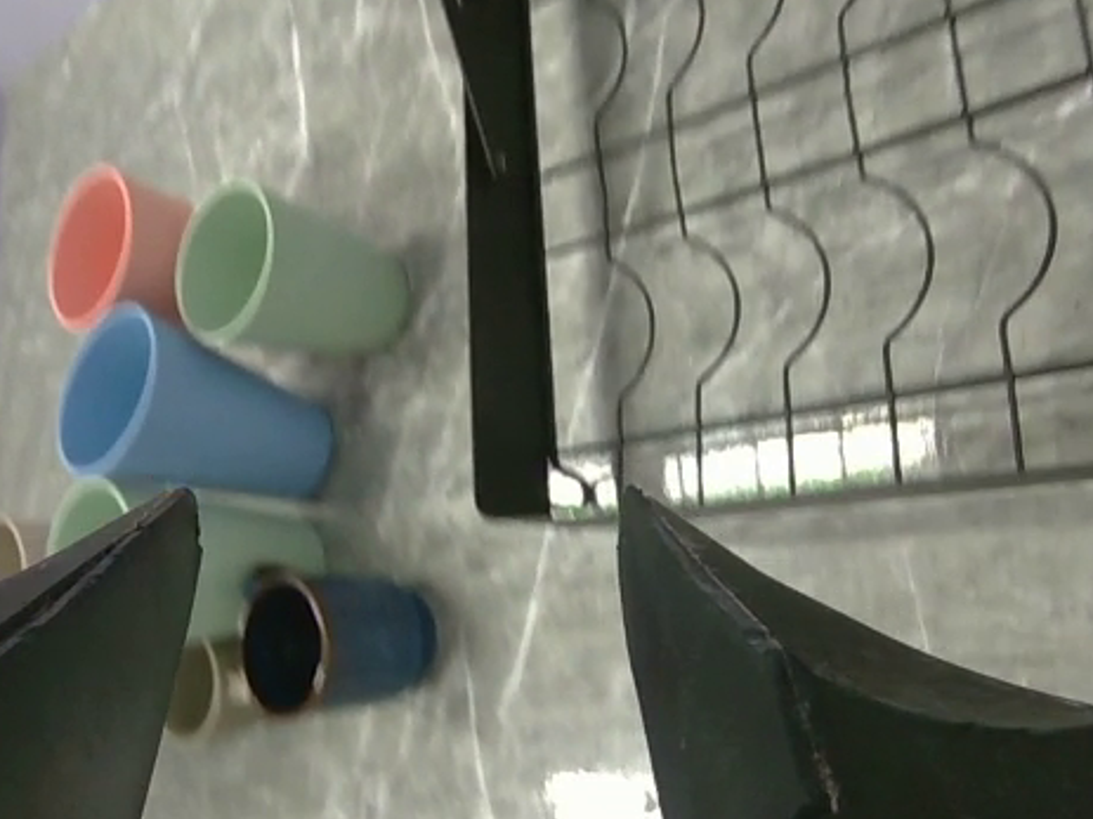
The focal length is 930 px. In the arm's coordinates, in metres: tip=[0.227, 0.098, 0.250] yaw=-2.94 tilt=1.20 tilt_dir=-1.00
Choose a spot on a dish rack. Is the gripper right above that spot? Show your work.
Dish rack: pixel (820, 138)
Spot straight below the gripper: (905, 541)
Gap right in the image ≈ -0.016 m
Gap up in the image ≈ 0.155 m
Image right, in the arm's axes = (cos(yaw), sin(yaw)) = (cos(-2.94), sin(-2.94)) = (-0.980, -0.200)
Image up, in the arm's axes = (-sin(yaw), cos(yaw)) = (0.200, -0.980)
Move = gap right * image right + gap up * image up = -0.016 * (-0.980, -0.200) + 0.155 * (0.200, -0.980) = (0.047, -0.149) m
Target = tip + move = (0.227, 0.098) + (0.047, -0.149) = (0.274, -0.051) m
Distance to move = sqrt(0.047^2 + (-0.149)^2) = 0.156 m
Lined up (within 0.02 m)? 0.156 >= 0.02, so no
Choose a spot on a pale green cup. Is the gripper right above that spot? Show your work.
Pale green cup: pixel (272, 274)
Spot straight below the gripper: (905, 541)
Gap right in the image ≈ -0.221 m
Gap up in the image ≈ 0.121 m
Image right, in the arm's axes = (cos(yaw), sin(yaw)) = (cos(-2.94), sin(-2.94)) = (-0.980, -0.200)
Image up, in the arm's axes = (-sin(yaw), cos(yaw)) = (0.200, -0.980)
Move = gap right * image right + gap up * image up = -0.221 * (-0.980, -0.200) + 0.121 * (0.200, -0.980) = (0.241, -0.074) m
Target = tip + move = (0.227, 0.098) + (0.241, -0.074) = (0.468, 0.024) m
Distance to move = sqrt(0.241^2 + (-0.074)^2) = 0.252 m
Lined up (within 0.02 m)? 0.252 >= 0.02, so no
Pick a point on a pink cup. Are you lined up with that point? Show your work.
Pink cup: pixel (105, 225)
Spot straight below the gripper: (905, 541)
Gap right in the image ≈ -0.369 m
Gap up in the image ≈ 0.181 m
Image right, in the arm's axes = (cos(yaw), sin(yaw)) = (cos(-2.94), sin(-2.94)) = (-0.980, -0.200)
Image up, in the arm's axes = (-sin(yaw), cos(yaw)) = (0.200, -0.980)
Move = gap right * image right + gap up * image up = -0.369 * (-0.980, -0.200) + 0.181 * (0.200, -0.980) = (0.398, -0.104) m
Target = tip + move = (0.227, 0.098) + (0.398, -0.104) = (0.625, -0.006) m
Distance to move = sqrt(0.398^2 + (-0.104)^2) = 0.411 m
Lined up (within 0.02 m)? 0.411 >= 0.02, so no
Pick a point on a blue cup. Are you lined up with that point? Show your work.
Blue cup: pixel (159, 404)
Spot straight below the gripper: (905, 541)
Gap right in the image ≈ -0.277 m
Gap up in the image ≈ 0.066 m
Image right, in the arm's axes = (cos(yaw), sin(yaw)) = (cos(-2.94), sin(-2.94)) = (-0.980, -0.200)
Image up, in the arm's axes = (-sin(yaw), cos(yaw)) = (0.200, -0.980)
Move = gap right * image right + gap up * image up = -0.277 * (-0.980, -0.200) + 0.066 * (0.200, -0.980) = (0.285, -0.009) m
Target = tip + move = (0.227, 0.098) + (0.285, -0.009) = (0.512, 0.089) m
Distance to move = sqrt(0.285^2 + (-0.009)^2) = 0.285 m
Lined up (within 0.02 m)? 0.285 >= 0.02, so no
